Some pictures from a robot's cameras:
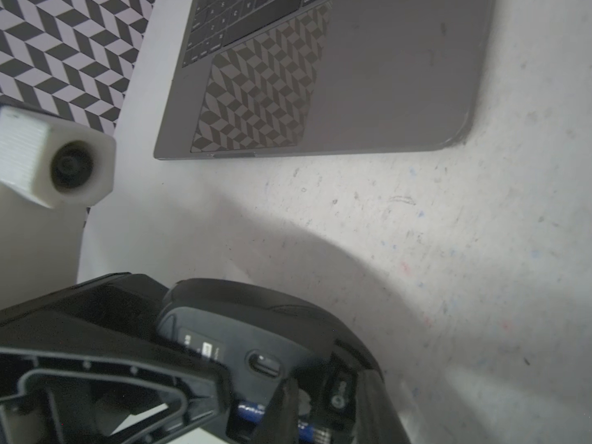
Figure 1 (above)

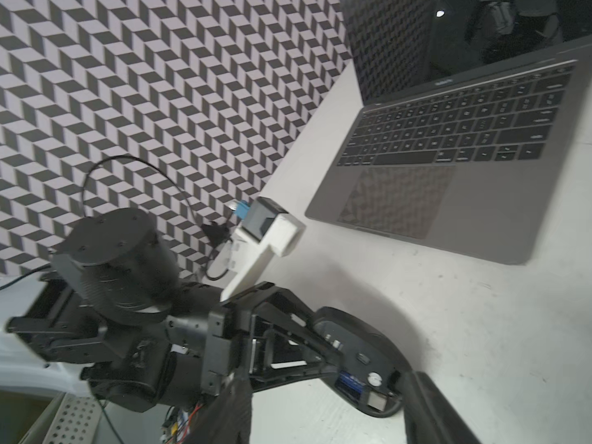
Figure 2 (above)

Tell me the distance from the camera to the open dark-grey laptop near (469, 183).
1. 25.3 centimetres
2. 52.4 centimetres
1
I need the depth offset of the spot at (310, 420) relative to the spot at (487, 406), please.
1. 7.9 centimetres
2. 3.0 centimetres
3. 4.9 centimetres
1
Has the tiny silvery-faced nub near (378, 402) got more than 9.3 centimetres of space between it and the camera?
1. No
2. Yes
2
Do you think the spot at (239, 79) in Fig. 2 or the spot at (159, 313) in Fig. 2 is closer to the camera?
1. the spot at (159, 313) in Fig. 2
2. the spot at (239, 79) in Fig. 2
1
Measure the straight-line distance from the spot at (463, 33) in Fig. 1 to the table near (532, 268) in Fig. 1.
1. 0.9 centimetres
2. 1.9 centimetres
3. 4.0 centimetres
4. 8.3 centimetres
4
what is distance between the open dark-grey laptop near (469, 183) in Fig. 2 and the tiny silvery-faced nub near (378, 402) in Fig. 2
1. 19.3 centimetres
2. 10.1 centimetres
1
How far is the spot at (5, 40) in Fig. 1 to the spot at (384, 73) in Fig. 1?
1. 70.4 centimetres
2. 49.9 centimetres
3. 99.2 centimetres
2
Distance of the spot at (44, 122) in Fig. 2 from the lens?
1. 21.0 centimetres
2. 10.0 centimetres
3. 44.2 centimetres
3
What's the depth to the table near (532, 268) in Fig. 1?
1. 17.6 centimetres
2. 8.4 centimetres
2
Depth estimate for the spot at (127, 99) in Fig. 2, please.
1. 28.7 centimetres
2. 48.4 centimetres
2
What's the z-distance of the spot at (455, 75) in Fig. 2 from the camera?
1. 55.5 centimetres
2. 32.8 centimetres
2
